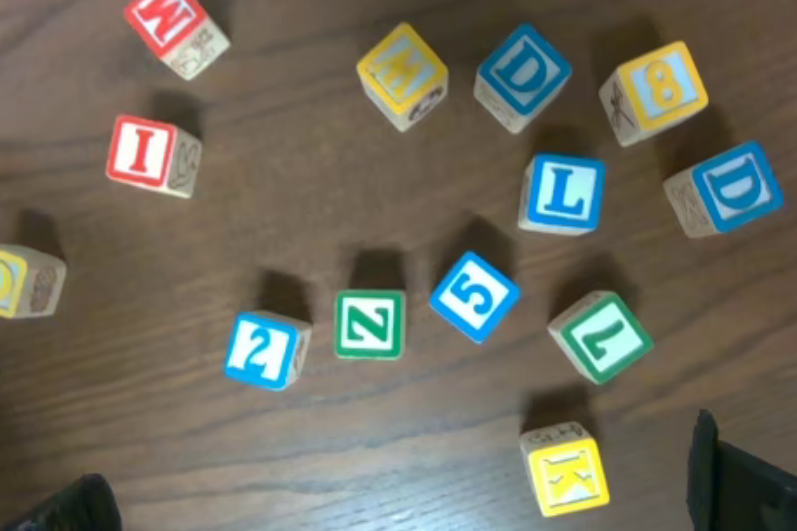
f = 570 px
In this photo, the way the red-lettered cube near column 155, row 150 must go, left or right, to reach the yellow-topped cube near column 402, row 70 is right.
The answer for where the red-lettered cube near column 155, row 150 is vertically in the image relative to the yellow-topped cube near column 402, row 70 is down.
